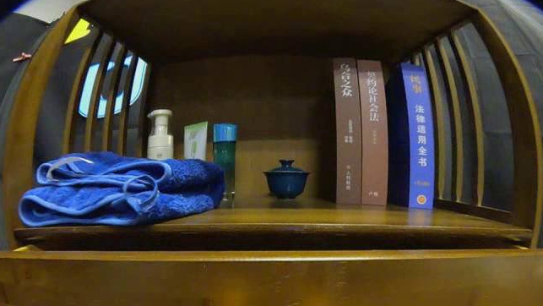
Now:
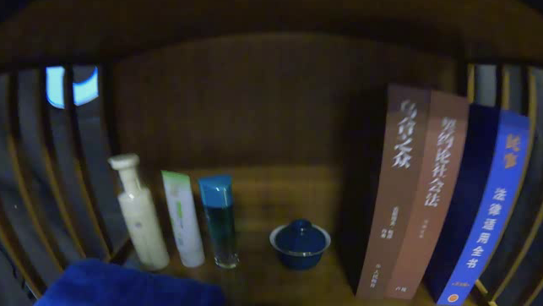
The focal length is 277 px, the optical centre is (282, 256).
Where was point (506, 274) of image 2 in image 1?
[456, 169]
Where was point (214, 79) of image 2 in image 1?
[226, 81]
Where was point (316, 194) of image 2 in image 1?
[297, 160]
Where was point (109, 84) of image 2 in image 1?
[153, 80]
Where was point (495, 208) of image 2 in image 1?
[420, 118]
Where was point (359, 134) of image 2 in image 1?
[325, 117]
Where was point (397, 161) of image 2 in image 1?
[344, 93]
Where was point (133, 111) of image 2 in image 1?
[166, 99]
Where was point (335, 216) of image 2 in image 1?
[313, 179]
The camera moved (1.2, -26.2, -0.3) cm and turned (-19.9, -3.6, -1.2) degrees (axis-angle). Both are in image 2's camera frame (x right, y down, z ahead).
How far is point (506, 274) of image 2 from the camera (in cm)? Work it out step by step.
Same point in image 1: (456, 169)
Lens distortion: too large to triangulate
Depth by eye: about 24.5 cm
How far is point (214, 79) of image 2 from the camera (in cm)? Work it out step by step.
Same point in image 1: (226, 81)
Lens distortion: too large to triangulate
Depth by eye: about 28.9 cm
